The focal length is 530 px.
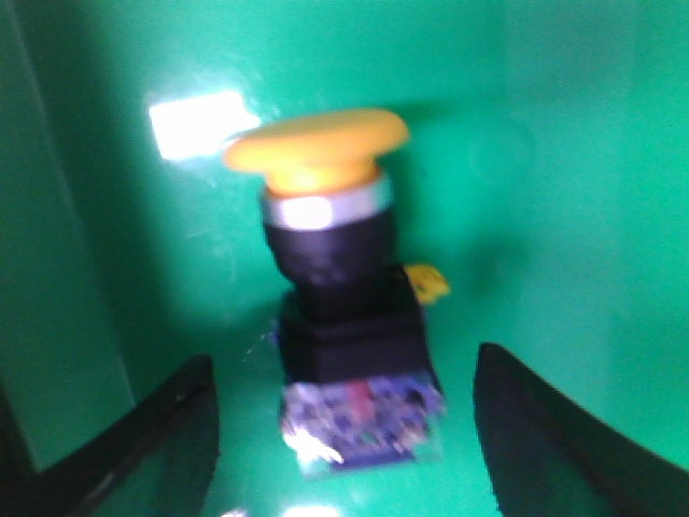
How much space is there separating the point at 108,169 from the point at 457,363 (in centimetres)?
10.6

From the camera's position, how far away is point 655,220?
0.476 feet

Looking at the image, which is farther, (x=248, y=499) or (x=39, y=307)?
(x=248, y=499)

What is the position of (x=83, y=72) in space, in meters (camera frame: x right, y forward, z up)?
(-0.060, 0.125, 0.040)

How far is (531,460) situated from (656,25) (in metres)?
0.112

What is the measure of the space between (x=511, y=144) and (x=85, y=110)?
0.347ft

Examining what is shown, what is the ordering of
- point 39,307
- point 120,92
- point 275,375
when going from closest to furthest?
1. point 39,307
2. point 120,92
3. point 275,375

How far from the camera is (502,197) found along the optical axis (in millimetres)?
142

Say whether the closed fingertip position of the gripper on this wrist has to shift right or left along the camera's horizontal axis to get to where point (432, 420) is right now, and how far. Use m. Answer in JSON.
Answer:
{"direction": "right", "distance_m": 0.024}

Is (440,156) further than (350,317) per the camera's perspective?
Yes

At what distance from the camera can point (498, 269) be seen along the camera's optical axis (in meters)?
0.146

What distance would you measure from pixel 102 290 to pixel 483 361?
91 millimetres

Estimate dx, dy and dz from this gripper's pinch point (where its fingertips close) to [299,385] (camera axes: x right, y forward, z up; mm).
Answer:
(-12, 1, 1)

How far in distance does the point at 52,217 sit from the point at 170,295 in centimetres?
3.5

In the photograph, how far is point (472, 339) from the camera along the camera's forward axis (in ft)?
0.495

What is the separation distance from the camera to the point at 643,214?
14.4 cm

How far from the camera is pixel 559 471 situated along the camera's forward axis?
0.253 ft

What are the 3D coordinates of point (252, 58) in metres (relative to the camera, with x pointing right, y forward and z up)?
(-0.021, 0.128, 0.045)

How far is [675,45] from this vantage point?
5.31 inches

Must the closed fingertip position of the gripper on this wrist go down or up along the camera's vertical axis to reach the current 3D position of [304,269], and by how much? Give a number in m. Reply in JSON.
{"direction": "up", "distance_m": 0.027}

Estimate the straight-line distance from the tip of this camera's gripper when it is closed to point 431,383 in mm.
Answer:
17

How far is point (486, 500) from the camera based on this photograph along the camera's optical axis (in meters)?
0.163

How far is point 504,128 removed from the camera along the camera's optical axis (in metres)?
0.138

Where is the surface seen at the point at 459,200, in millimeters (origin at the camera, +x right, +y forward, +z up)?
(31, 141, 12)

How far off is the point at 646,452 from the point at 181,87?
11.7 centimetres

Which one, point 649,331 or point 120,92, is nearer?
point 120,92

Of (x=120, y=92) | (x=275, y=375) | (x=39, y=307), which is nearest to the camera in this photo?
(x=39, y=307)
